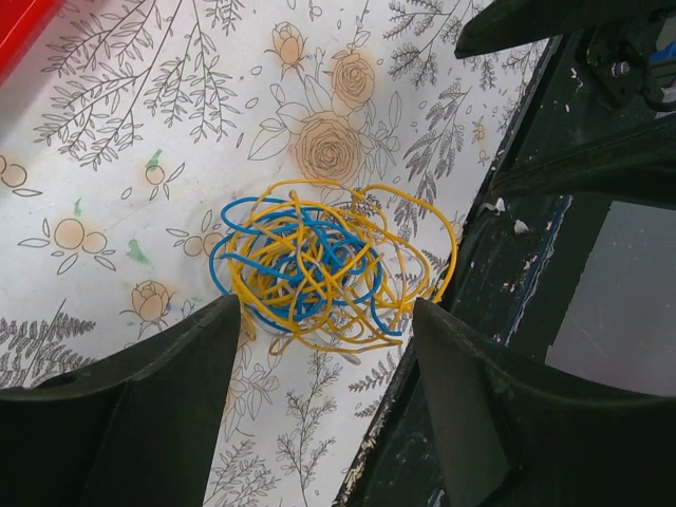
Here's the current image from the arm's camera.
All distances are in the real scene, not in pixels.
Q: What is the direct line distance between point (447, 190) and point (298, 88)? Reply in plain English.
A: I'd say 11.4cm.
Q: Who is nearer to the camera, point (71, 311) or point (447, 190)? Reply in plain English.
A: Should be point (71, 311).
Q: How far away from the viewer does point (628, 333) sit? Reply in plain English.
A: 39.4cm or so.
